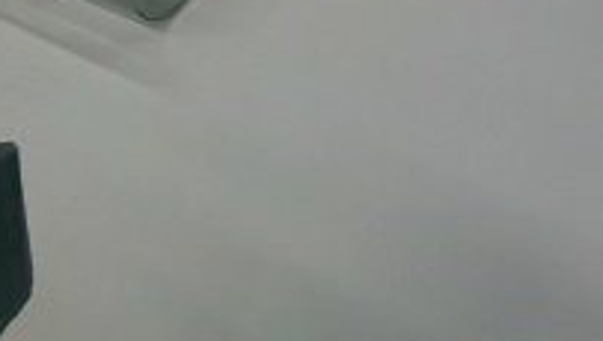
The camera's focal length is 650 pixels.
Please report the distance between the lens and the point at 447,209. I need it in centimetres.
19.0
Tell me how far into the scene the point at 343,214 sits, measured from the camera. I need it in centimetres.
19.0
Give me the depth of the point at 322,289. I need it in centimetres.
17.8
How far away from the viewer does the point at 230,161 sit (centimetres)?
20.2
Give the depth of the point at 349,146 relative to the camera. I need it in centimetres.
20.3
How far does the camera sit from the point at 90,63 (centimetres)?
22.8
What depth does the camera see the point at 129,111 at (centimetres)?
21.5
